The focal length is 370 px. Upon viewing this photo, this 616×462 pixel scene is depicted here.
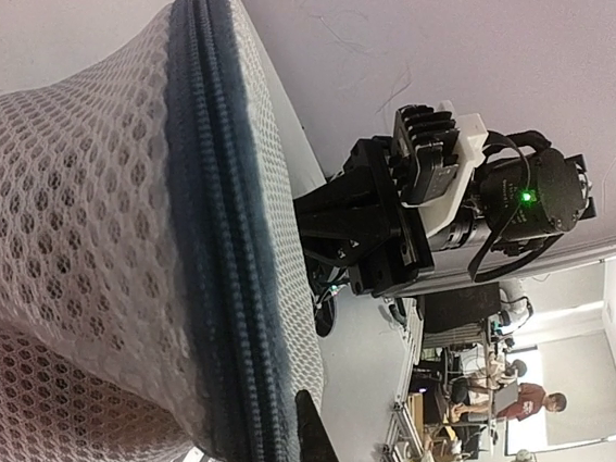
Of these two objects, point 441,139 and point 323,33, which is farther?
point 323,33

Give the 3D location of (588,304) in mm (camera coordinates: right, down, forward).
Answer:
(3329, 901, 3488)

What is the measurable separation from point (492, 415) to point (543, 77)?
8.854 feet

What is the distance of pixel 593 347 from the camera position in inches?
135.49

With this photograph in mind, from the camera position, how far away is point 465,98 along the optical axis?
0.604 m

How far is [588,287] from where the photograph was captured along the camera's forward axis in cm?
337.0

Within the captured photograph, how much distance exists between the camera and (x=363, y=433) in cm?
65.3

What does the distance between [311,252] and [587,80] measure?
0.627 metres

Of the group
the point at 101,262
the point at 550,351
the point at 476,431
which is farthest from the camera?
the point at 550,351

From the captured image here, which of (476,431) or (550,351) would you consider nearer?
(476,431)

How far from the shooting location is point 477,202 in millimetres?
247

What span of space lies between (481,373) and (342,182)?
143.11 inches

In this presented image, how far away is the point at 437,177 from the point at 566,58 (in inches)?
22.77

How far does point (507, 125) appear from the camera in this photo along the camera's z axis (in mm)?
604

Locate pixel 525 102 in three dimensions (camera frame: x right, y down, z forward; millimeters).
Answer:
(398, -227, 569)

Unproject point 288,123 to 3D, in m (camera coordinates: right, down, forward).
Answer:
(-0.034, -0.190, 0.637)

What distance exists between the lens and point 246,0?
0.609 metres

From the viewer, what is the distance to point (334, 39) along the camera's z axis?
61.4 cm

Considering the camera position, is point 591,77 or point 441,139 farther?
point 591,77

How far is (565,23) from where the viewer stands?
46.1 cm

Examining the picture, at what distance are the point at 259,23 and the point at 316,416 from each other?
2.330ft

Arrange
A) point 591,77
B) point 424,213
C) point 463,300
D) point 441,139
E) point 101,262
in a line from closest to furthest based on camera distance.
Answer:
point 101,262 → point 441,139 → point 424,213 → point 591,77 → point 463,300

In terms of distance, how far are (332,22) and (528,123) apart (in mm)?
405
